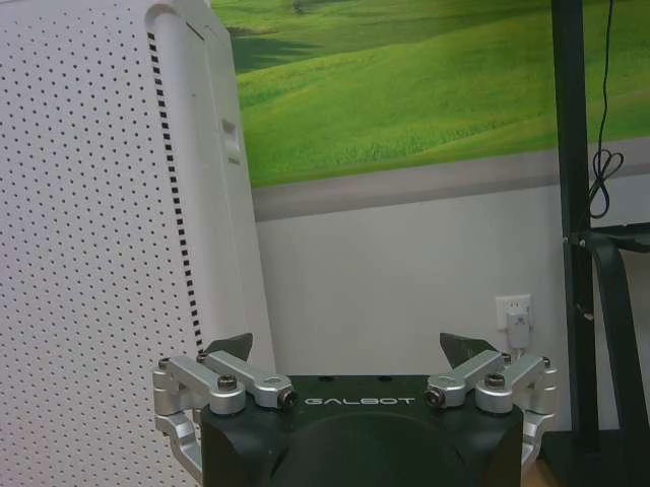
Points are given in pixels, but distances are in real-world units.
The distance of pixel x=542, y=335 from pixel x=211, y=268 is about eight hundred thirty-six millimetres.
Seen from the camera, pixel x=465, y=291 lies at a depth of nine hundred eighty-eight millimetres.
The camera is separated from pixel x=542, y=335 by nine hundred eighty-five millimetres.
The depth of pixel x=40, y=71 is five hundred seventeen millimetres.
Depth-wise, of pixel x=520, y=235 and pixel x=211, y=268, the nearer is pixel x=211, y=268.
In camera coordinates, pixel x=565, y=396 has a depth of nine hundred eighty millimetres.
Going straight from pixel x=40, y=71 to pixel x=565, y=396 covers one thousand two hundred twenty-one millimetres.
